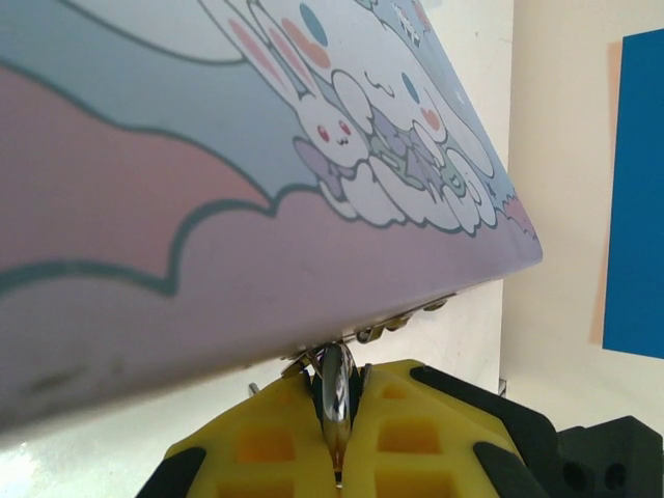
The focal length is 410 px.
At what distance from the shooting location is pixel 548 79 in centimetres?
57.7

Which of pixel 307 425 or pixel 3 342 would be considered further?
pixel 307 425

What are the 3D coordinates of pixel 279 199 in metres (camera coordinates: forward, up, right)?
(0.067, 0.008, -0.009)

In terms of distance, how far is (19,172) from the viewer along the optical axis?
0.042 m

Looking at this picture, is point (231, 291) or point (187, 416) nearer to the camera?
point (231, 291)

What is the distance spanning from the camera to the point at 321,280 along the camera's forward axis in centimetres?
6.6

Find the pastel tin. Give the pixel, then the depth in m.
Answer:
[208, 208], 0.057 m

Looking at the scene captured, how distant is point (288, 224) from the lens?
0.066 meters

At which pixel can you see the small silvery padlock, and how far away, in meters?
(333, 407), 0.071 meters

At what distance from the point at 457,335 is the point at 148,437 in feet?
1.156

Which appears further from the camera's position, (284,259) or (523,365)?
(523,365)

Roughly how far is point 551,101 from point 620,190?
156 millimetres

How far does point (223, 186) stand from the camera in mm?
60

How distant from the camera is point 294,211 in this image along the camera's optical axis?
6.8 centimetres

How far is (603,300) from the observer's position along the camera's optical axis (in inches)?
22.09

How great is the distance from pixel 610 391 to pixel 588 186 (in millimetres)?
290

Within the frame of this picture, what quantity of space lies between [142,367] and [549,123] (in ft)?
2.162

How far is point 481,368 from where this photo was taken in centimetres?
52.9

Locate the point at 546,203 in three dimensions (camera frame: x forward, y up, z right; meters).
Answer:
(0.591, 0.065, 0.311)
